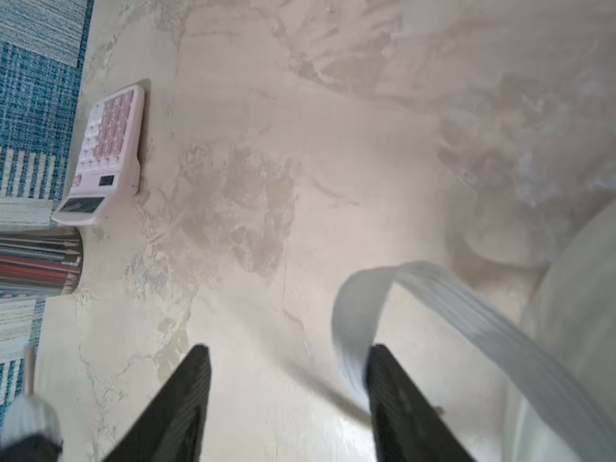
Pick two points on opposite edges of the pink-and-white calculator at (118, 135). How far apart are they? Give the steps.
Physical span: about 14.2 cm
Opposite edges: (87, 224), (137, 85)
Span in the image = sqrt((137 - 87)^2 + (224 - 85)^2) = 148 px
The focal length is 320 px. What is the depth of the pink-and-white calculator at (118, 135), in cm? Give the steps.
Distance from the camera = focal length * physical span / span in the image = 320 * 14.2 / 148 = 30.7 cm
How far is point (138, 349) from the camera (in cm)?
30.8
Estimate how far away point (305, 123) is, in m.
0.210
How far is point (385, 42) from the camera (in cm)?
18.1
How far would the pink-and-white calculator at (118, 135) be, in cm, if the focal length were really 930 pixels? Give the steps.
Distance from the camera = focal length * physical span / span in the image = 930 * 14.2 / 148 = 89.2 cm
